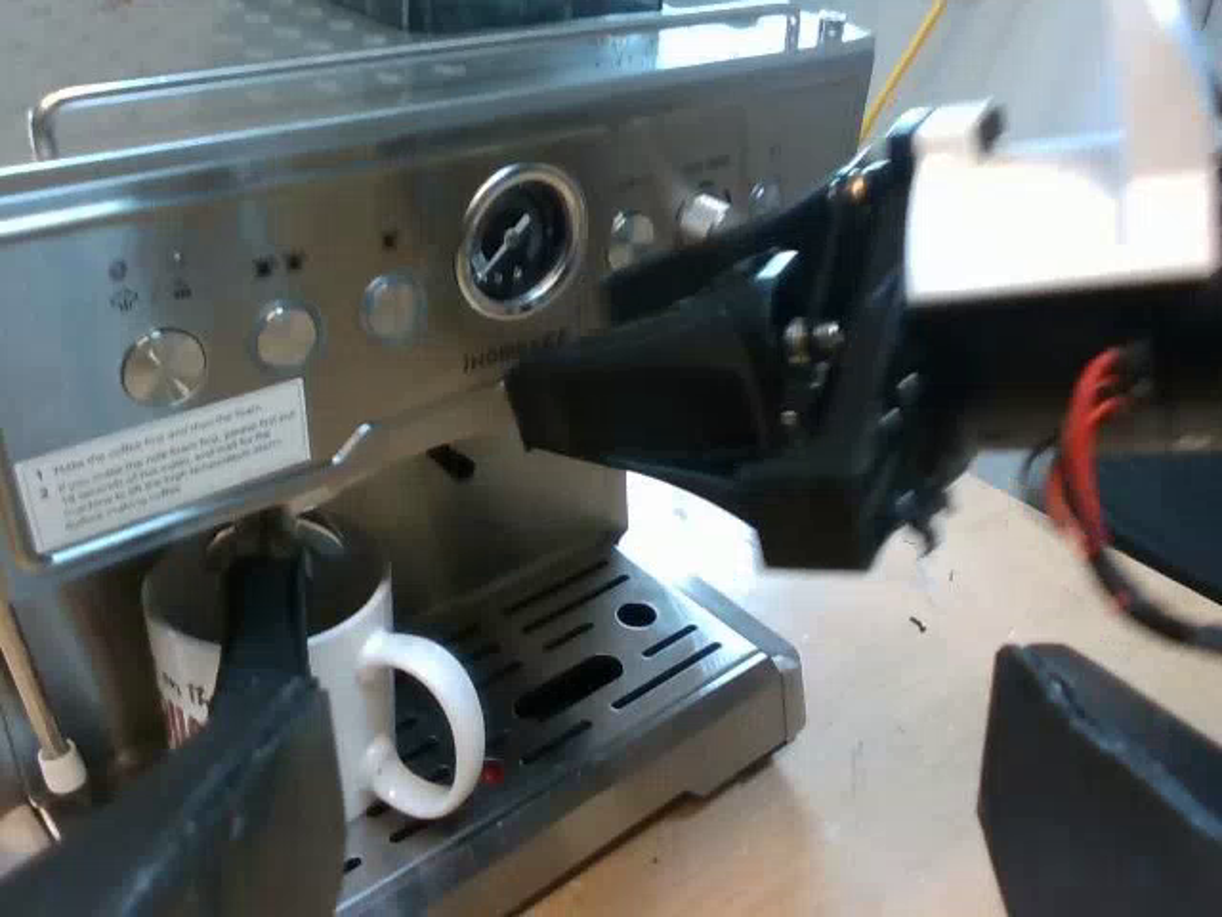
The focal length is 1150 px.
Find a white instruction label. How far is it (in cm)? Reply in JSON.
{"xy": [100, 486], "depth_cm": 26.7}
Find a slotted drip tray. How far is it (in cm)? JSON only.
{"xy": [587, 654], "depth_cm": 51.2}
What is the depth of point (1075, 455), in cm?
20.6
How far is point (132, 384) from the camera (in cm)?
26.1
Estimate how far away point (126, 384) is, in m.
0.260
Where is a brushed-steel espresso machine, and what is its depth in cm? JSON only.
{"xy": [308, 234], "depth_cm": 27.4}
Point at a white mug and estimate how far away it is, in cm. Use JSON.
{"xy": [354, 644], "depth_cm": 38.2}
